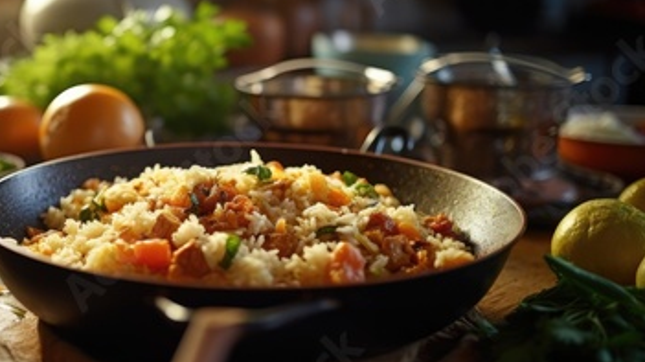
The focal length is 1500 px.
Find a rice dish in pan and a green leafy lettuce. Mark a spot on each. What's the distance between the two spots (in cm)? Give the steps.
Rice dish in pan: pixel (245, 226), depth ≈ 88.8 cm
Green leafy lettuce: pixel (140, 67), depth ≈ 121.0 cm
Gap in the image plane ≈ 13.6 cm
Depth gap = 121.0 - 88.8 = 32.2 cm
Total distance = √(gap in the image plane² + depth gap²) = √(13.6² + 32.2²) = 35.0 cm
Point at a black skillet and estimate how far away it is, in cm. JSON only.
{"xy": [274, 340], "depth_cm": 80.1}
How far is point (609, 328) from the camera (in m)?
0.830
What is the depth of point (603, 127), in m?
1.185
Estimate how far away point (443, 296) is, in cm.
81.8
